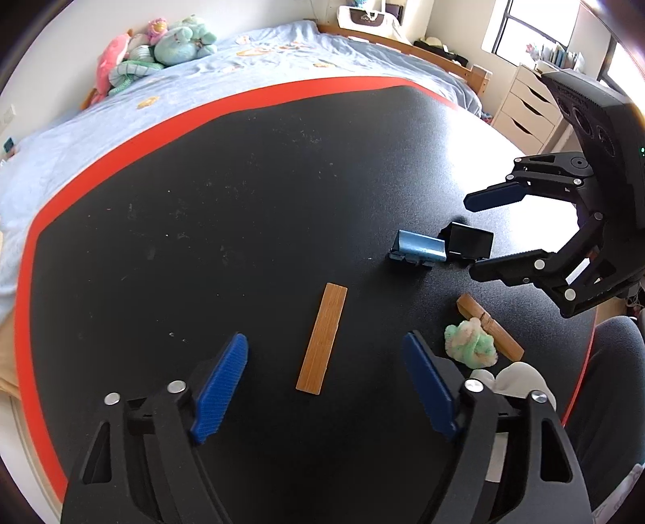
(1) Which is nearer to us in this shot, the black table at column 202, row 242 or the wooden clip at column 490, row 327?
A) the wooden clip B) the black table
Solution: A)
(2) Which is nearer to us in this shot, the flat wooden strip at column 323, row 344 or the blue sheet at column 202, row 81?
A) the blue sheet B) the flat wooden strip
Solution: B)
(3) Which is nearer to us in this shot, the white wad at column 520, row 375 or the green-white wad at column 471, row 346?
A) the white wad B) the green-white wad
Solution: A)
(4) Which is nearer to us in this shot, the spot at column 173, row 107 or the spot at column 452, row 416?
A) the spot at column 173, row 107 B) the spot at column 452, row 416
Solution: B)
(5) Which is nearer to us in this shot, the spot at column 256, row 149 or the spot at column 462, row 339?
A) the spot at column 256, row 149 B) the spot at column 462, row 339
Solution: B)
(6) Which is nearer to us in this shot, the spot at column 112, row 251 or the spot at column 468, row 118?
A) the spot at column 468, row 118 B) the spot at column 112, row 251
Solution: B)
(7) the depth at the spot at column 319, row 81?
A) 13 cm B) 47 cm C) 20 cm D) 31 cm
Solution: D)
